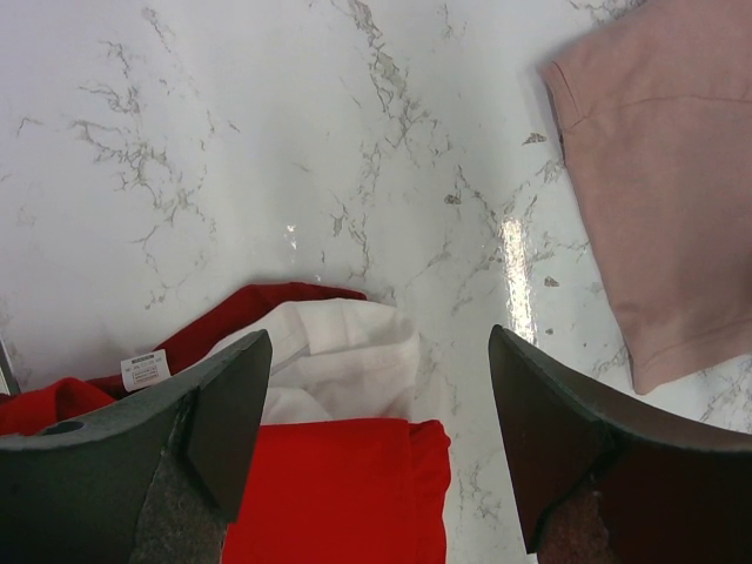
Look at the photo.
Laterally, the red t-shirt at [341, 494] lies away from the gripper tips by 0.7 in to the left.
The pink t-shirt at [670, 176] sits 9.9 in from the gripper's fingertips.
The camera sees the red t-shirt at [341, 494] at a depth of 8.5 in.
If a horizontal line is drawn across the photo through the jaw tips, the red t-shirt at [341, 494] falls below it.
